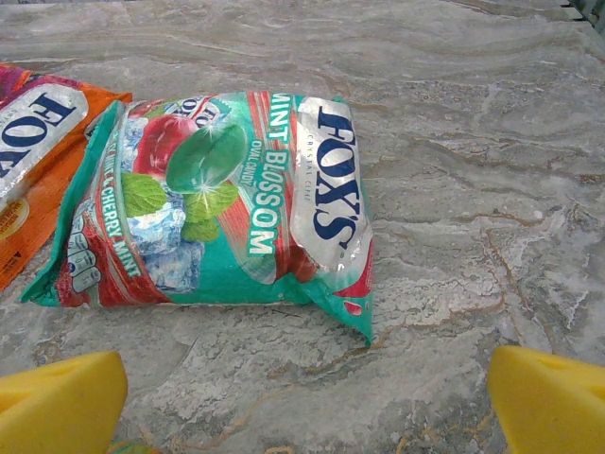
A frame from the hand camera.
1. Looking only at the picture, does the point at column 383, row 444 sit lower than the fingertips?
yes
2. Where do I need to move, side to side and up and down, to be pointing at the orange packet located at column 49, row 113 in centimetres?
left 14.2 cm, up 4.3 cm
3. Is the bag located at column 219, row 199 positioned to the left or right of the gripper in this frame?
left
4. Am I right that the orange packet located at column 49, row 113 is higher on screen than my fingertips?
yes
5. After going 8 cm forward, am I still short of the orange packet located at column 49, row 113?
yes
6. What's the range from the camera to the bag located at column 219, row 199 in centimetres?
~14.8 cm
